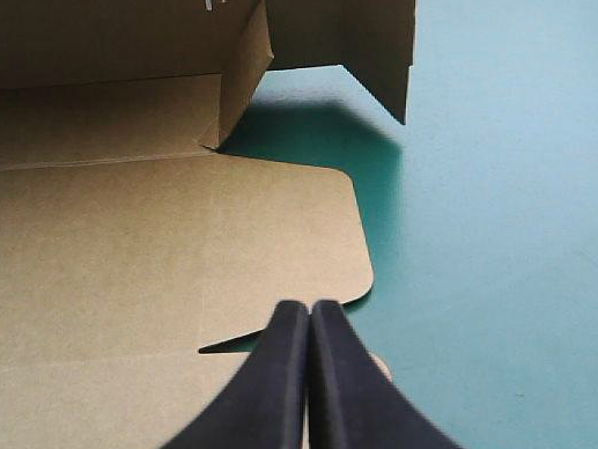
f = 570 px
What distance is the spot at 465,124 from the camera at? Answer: 0.45m
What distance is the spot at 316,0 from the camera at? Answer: 0.43m
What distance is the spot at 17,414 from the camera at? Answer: 0.28m
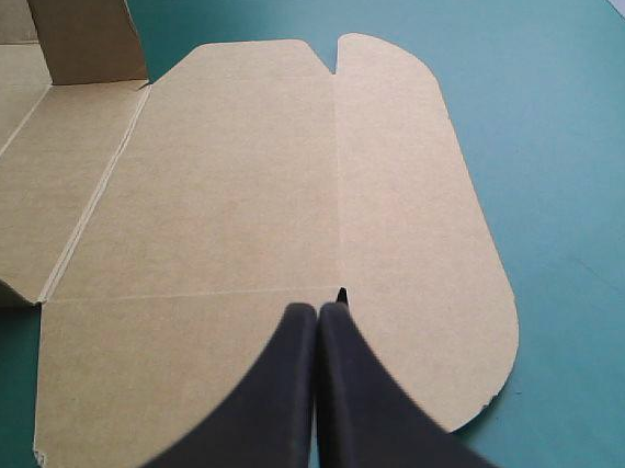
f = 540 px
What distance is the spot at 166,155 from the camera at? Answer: 0.44m
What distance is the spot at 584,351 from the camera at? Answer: 0.30m
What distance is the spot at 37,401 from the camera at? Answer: 0.29m
